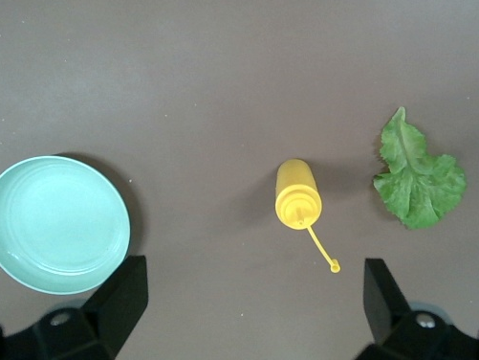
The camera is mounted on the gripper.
Q1. Could you tell me how far to the left or right the green lettuce leaf seen at (422,188) is from the fingers in metres? A rough figure will do. Digits only. Use signs: + is right.
A1. +0.21

Q2. Left or right of the gripper: the yellow squeeze bottle seen at (298,201)?
A2. right

